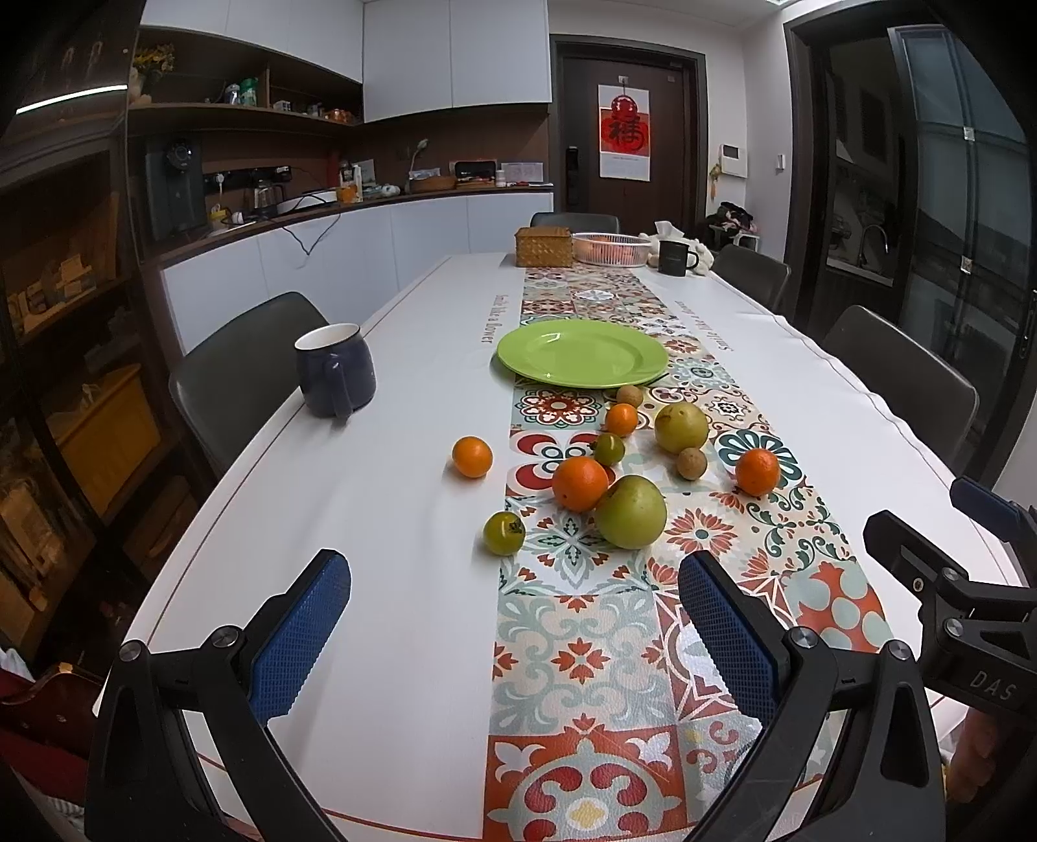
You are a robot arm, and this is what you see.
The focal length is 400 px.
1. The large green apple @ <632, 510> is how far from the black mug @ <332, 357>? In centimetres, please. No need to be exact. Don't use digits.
thirty-two centimetres
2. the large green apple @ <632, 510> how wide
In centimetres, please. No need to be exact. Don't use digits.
five centimetres
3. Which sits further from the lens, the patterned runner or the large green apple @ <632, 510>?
the large green apple
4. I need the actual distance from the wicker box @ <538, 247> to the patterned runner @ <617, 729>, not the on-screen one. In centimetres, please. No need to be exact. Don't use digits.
one hundred eight centimetres
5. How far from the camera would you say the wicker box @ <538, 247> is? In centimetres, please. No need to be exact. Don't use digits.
one hundred centimetres
